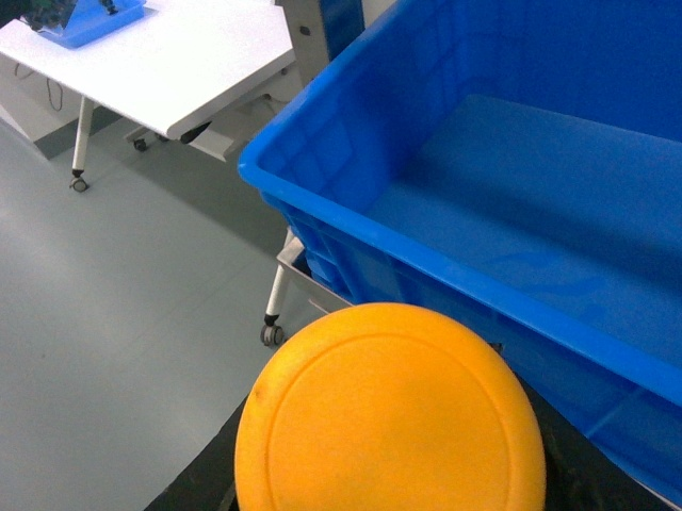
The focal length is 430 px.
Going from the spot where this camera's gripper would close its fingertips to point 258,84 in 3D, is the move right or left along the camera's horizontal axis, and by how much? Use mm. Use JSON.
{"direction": "left", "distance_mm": 172}

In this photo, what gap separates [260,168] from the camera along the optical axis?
31.4 cm

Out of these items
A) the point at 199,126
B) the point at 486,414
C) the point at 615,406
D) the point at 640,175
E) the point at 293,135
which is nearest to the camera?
the point at 486,414

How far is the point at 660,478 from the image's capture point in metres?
0.266

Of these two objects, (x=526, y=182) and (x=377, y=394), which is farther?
(x=526, y=182)

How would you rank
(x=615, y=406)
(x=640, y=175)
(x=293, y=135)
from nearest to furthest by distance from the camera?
(x=615, y=406) → (x=293, y=135) → (x=640, y=175)

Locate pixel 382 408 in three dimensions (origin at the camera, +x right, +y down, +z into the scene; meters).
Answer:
(0.005, 0.021, 0.064)

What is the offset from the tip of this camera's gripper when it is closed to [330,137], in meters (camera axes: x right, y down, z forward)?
(-0.022, -0.134, 0.270)

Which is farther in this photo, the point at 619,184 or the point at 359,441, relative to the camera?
the point at 619,184

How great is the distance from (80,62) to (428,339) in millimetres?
1213

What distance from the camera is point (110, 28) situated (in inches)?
42.40

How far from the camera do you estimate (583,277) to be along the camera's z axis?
38.4 cm

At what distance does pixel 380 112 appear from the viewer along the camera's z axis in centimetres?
40.9

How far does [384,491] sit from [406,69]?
1.379 feet

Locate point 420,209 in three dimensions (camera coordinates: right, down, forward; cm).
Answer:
(8.0, -6.0, 45.6)

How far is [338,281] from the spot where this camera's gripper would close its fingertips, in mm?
280

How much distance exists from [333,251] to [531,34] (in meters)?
0.303

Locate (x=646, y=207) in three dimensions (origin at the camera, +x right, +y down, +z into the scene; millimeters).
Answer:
(284, -56, 399)

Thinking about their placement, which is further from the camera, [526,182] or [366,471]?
[526,182]

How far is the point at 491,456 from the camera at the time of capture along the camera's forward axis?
0.058m

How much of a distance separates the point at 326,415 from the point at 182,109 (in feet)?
2.645

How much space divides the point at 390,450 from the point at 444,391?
1.2 centimetres

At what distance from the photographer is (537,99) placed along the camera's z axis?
1.528 ft

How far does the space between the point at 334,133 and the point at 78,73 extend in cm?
87.3

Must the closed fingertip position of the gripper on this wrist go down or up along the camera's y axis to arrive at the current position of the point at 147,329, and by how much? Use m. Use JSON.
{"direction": "down", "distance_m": 0.180}

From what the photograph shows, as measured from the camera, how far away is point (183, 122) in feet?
2.403

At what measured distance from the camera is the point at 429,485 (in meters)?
0.061
